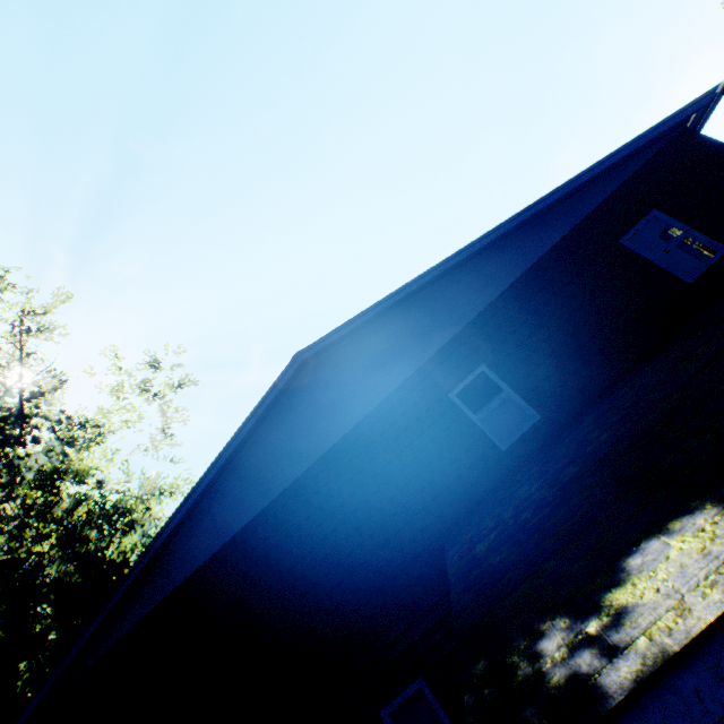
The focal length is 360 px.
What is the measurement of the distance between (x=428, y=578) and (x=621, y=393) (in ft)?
16.5

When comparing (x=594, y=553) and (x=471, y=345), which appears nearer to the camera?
(x=594, y=553)

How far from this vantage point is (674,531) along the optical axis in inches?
112

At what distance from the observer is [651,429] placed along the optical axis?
453cm

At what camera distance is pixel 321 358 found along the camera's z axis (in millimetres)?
9305

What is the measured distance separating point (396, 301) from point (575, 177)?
4773 millimetres

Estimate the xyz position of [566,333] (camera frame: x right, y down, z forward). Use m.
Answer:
(4.34, -0.61, 7.69)

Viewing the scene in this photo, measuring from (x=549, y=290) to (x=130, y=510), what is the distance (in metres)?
17.5

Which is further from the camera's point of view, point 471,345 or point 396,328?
point 396,328

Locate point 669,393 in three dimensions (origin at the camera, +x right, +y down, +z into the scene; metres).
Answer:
(4.25, 0.43, 5.01)

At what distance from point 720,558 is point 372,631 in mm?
6573

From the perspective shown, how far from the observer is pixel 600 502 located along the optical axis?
13.1ft

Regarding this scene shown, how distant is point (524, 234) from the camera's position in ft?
28.3

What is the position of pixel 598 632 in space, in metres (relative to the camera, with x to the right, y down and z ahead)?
(1.69, 1.93, 2.58)

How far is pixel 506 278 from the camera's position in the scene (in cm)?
845

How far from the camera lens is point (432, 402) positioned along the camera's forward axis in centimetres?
810

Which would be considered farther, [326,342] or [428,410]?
[326,342]

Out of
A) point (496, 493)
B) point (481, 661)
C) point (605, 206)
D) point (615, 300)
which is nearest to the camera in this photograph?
point (481, 661)

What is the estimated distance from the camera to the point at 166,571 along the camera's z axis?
882 cm

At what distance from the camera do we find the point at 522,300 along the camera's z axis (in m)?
8.18

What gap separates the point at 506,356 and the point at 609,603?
5680 millimetres

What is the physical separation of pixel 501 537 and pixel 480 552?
16.1 inches

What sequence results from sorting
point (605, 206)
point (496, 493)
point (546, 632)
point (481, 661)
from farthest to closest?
point (605, 206) → point (496, 493) → point (481, 661) → point (546, 632)
